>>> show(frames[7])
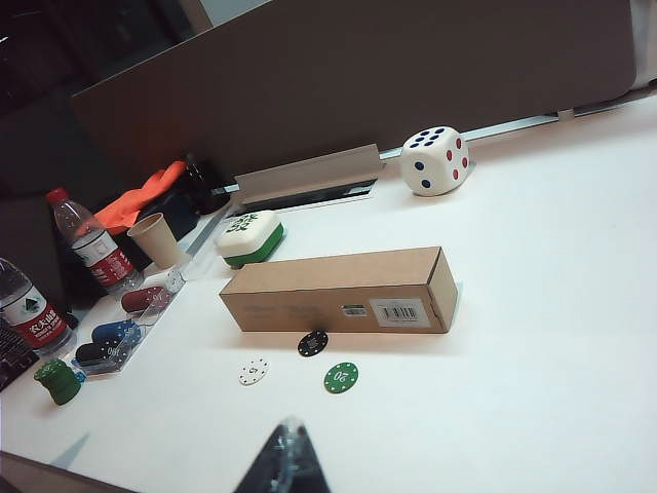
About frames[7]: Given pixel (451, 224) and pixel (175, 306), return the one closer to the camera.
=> pixel (451, 224)
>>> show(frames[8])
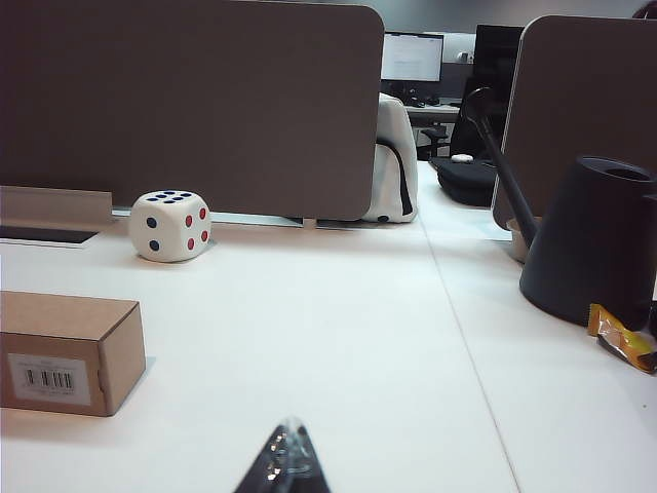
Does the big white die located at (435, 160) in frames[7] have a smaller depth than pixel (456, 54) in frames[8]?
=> yes
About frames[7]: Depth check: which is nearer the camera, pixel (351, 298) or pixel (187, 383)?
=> pixel (351, 298)
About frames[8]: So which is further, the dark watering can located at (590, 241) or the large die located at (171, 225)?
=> large die
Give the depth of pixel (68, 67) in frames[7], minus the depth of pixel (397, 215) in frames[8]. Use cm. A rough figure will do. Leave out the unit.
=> 98
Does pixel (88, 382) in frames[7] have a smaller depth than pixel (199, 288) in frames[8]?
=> no
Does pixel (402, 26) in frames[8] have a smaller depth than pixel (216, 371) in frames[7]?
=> no
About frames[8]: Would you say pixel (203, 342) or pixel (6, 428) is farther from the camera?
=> pixel (203, 342)
